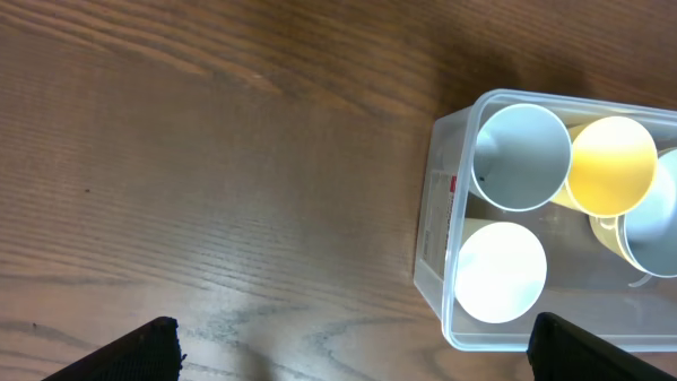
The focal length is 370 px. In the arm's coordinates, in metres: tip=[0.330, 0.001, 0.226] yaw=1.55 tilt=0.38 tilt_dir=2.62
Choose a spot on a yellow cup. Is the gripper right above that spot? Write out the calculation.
Yellow cup: at (612, 175)
Where the gripper would land: (295, 209)
Error right in the image ~ 0.252 m
Error up in the image ~ 0.035 m
Image right, in the arm's axes = (cos(yaw), sin(yaw)) = (cos(1.55), sin(1.55)) = (0.021, 1.000)
Image up, in the arm's axes = (-sin(yaw), cos(yaw)) = (-1.000, 0.021)
Move = error right * image right + error up * image up = 0.252 * (0.021, 1.000) + 0.035 * (-1.000, 0.021) = (-0.030, 0.253) m
New position = tip + move = (0.330, 0.001) + (-0.030, 0.253) = (0.300, 0.254) m
Length of the move = sqrt((-0.030)**2 + 0.253**2) = 0.255 m
Lined up (within 0.02 m)? 0.255 >= 0.02, so no
